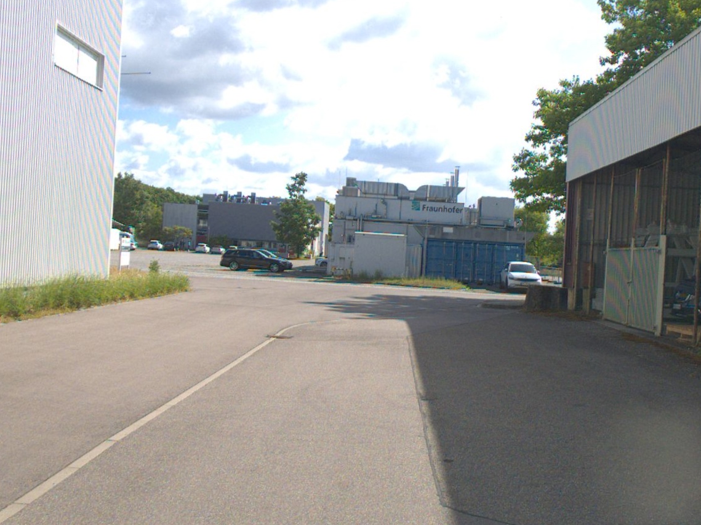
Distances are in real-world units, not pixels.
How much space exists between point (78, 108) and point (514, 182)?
19346 mm

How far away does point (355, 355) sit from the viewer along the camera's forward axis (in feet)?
51.7

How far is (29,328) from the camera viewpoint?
1663 centimetres

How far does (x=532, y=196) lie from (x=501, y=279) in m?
15.4

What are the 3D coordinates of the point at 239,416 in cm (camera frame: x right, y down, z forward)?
(-105, 139, 950)

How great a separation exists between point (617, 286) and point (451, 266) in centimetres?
3472

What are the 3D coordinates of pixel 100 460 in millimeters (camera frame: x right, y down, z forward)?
(-1816, 1377, 7358)

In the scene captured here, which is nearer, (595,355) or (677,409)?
(677,409)

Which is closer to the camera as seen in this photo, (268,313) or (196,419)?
(196,419)

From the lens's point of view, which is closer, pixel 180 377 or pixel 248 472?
pixel 248 472

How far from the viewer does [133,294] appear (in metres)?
25.2

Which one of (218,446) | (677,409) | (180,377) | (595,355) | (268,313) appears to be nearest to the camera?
(218,446)

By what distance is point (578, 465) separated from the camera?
7.47 metres

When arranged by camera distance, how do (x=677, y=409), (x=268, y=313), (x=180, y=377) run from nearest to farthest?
(x=677, y=409)
(x=180, y=377)
(x=268, y=313)

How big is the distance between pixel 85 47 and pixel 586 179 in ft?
50.9

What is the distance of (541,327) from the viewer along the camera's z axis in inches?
884

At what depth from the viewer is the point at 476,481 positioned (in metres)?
6.77

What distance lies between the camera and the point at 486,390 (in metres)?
11.6

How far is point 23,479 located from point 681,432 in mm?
5632

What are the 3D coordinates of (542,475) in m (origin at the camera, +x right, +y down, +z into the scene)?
(1.37, 1.45, 7.05)

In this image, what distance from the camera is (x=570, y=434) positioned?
28.6ft

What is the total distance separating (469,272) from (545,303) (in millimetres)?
29092

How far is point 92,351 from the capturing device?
14349mm
